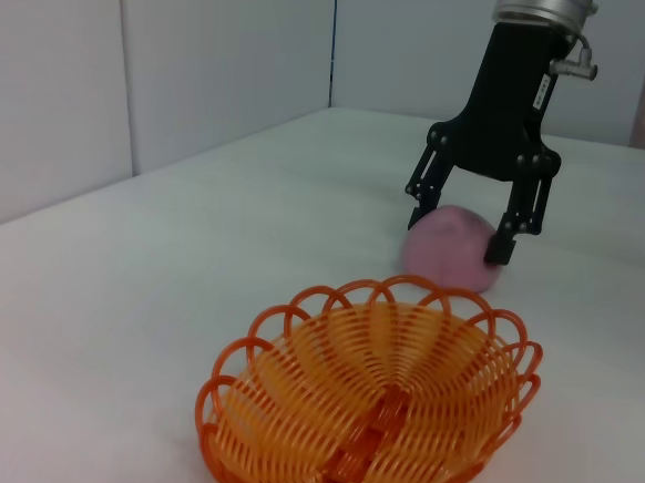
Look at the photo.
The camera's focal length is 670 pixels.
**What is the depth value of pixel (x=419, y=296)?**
16.1 inches

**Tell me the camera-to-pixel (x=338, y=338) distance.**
12.7 inches

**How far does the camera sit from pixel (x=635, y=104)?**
28.6 inches

